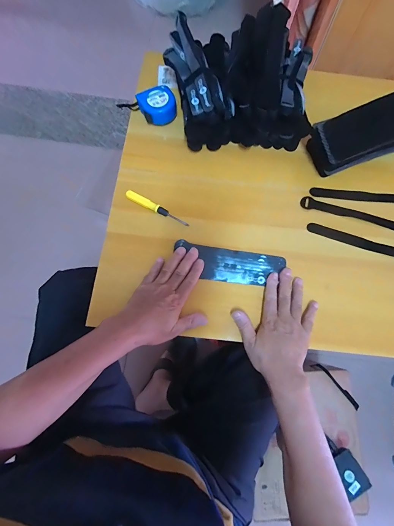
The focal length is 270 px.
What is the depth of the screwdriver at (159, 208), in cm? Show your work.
Edge pixels: (125, 192), (189, 225)
Physical size across the view ≈ 13.1 cm
Size in pixels = √((189 − 125)² + (225 − 192)²) = 72 px
Depth = focal length × physical size / size in pixels = 270 × 13.1 / 72 = 49.1 cm
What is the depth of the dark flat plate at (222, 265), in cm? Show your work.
Edge pixels: (173, 248), (285, 267)
Physical size across the view ≈ 20.0 cm
Size in pixels = √((285 − 173)² + (267 − 248)²) = 114 px
Depth = focal length × physical size / size in pixels = 270 × 20.0 / 114 = 47.4 cm
